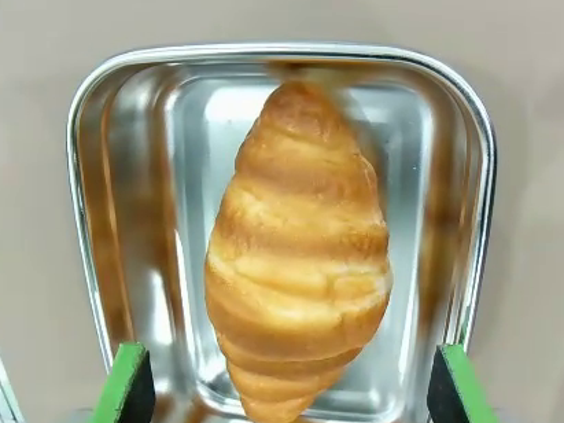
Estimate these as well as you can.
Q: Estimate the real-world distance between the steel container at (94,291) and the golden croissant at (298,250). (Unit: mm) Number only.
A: 73
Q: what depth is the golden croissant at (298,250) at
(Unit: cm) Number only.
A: 15.9
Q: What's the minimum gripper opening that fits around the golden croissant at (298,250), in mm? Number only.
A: 63
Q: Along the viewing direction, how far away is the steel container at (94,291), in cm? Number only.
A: 16.4
